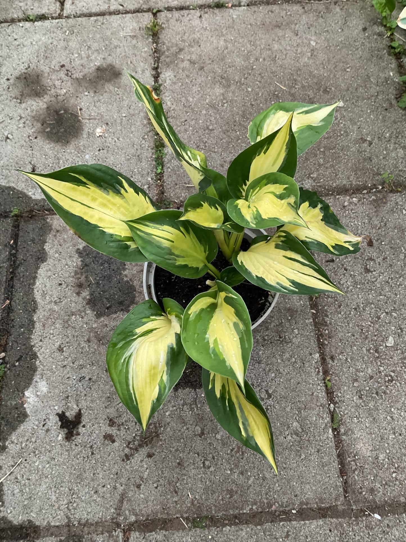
How much is the width of the green and yellow leaf seen at (97, 206)? I'd say 74 millimetres.
Looking at the hosta plant seen at (195, 254), how wide is it? 342 millimetres, roughly.
How long would the green and yellow leaf seen at (97, 206) be if I held it up to a ruler? Estimated 151 millimetres.
I'm curious how wide the white plastic pot is. About 173 millimetres.
